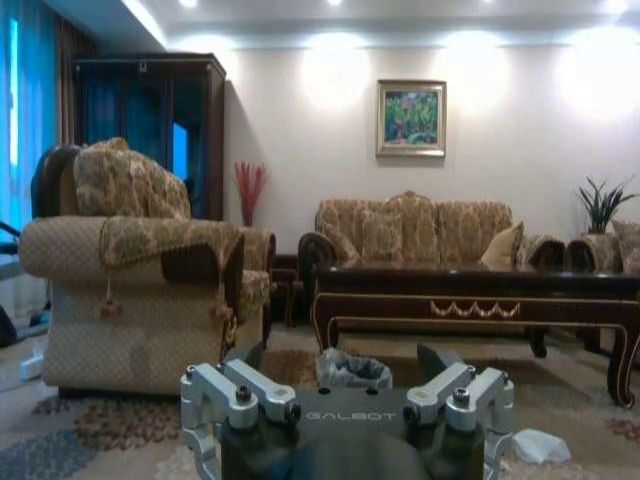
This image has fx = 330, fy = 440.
Depth comparison of pixel 64,423 and pixel 551,219: the farther is pixel 551,219.
In camera coordinates, pixel 557,416 has a depth of 1.52m.
From where the picture was taken, pixel 481,112 is about 3.68m away.
The camera is separated from pixel 426,26 by 3.68m.
Comparing how far pixel 282,93 and pixel 340,258 are from the camera, the nearer is pixel 340,258.
The direct distance between pixel 426,26 and pixel 551,219 works out to 2.16m.
Measured point to point, pixel 282,93 and pixel 481,112 are 2.30m apart.
